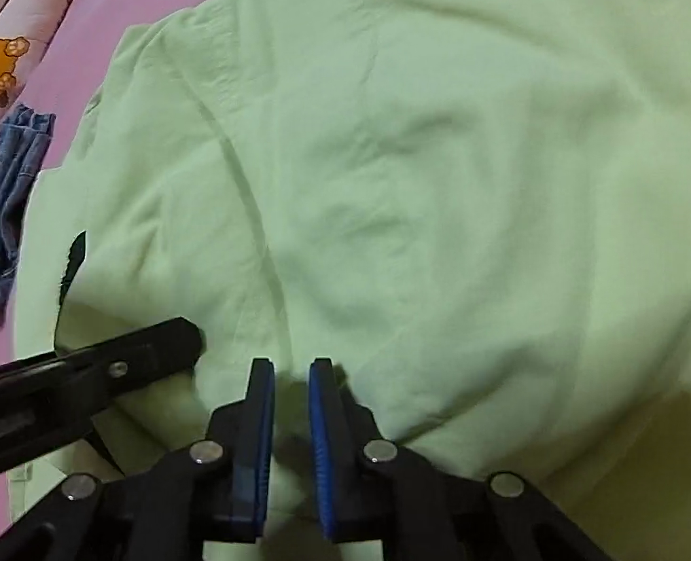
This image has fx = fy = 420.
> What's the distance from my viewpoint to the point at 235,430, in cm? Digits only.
9.2
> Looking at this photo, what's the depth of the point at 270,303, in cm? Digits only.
15.2
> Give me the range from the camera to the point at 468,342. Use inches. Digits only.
4.0
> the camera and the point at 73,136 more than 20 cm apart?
Yes.
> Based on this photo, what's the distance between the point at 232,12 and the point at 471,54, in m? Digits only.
0.145
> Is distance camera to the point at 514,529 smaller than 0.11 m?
Yes.
